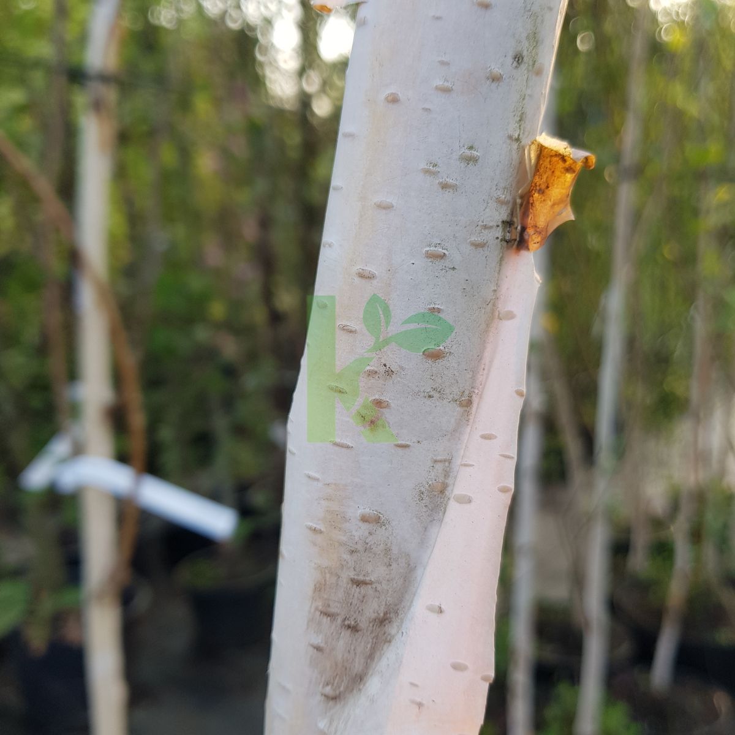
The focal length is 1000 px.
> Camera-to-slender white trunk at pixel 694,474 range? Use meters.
about 1.92 m
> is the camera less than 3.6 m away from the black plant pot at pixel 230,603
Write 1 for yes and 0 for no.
1
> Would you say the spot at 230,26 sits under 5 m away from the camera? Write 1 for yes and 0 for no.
1
